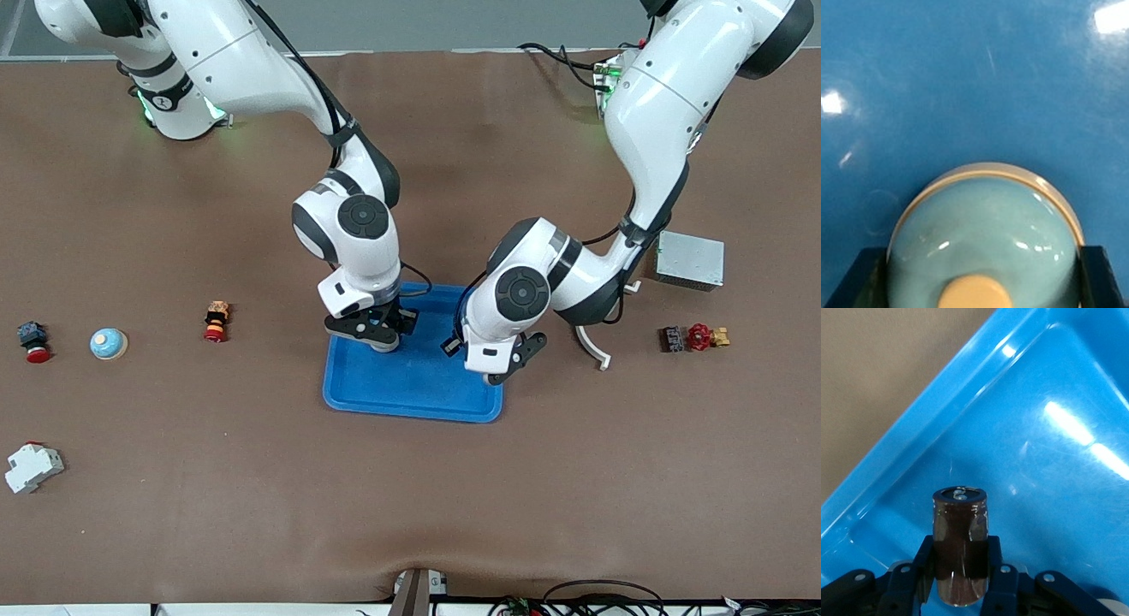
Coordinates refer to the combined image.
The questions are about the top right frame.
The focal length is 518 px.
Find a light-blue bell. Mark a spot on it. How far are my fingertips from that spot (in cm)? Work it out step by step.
Where the fingertips would meet: pixel (982, 269), depth ~ 16.4 cm
Light-blue bell: pixel (984, 288), depth ~ 13.2 cm
Forward = object depth - fingertip depth = 13.2 - 16.4 = -3.2 cm
Right of the fingertips ~ 0.3 cm
Down from the fingertips ~ -0.7 cm
Distance = sqrt(forward**2 + right**2 + down**2) = sqrt((-3.2)**2 + 0.3**2 + (-0.7)**2) = 3.3 cm
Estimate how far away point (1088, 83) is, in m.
0.184
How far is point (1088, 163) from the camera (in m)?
0.183
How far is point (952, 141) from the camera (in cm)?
18.6
